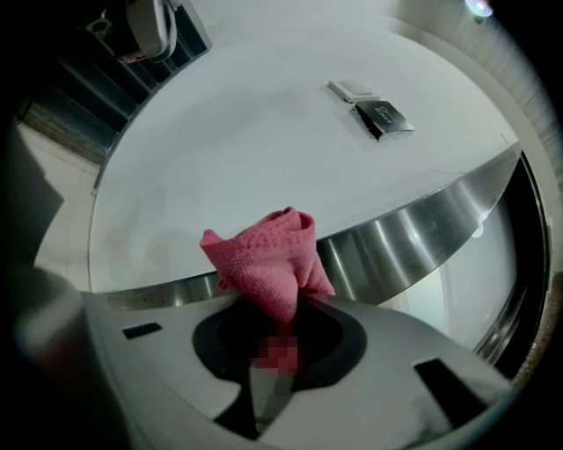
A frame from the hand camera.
How far is the cloth at pixel [268, 264] from me, looking through this camera, in inches? -> Roughly 3.0 inches from the viewpoint.
Distance from the cloth at pixel [268, 264] to point [219, 113], in inches? -> roughly 13.0 inches
Now find how far point [263, 275] is from point [189, 222]. In inches, please. -> It's about 7.3 inches.
What's the range from the camera to point [219, 113], in inches? -> 9.1 inches, roughly.
